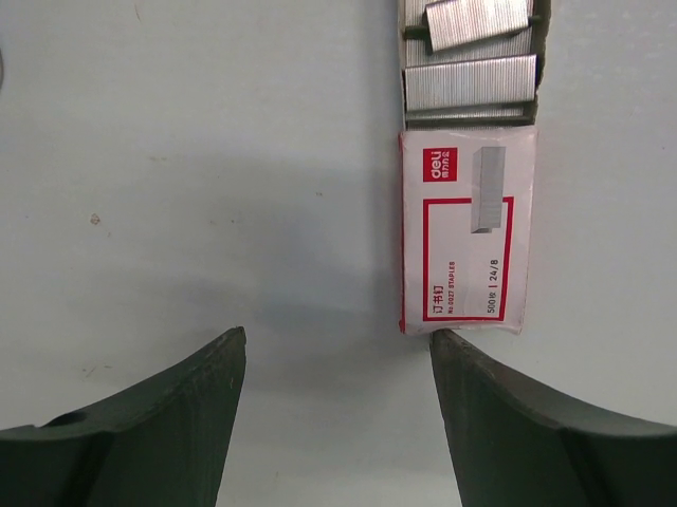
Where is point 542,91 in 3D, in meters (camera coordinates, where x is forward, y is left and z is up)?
(0.119, -0.058, 0.048)

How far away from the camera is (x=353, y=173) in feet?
0.445

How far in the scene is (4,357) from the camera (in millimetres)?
187

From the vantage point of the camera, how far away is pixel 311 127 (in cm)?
13.2

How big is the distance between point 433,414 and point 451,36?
0.441 feet

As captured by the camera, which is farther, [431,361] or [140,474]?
[431,361]

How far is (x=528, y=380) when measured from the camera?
0.261ft

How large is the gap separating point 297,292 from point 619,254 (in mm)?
109

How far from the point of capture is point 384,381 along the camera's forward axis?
162 millimetres

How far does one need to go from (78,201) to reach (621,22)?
18.4 cm

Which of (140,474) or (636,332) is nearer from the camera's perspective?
(140,474)

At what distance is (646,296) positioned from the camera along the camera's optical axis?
5.37 inches

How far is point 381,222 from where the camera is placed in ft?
0.460

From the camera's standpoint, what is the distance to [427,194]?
0.124m

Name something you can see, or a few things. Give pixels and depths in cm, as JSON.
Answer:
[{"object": "red-and-white staple box", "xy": [465, 232], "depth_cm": 12.6}]

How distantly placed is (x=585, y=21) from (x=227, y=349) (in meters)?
0.139

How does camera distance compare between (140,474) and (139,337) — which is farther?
(139,337)

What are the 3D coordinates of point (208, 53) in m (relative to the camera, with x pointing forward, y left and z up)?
(0.128, 0.042, 0.064)
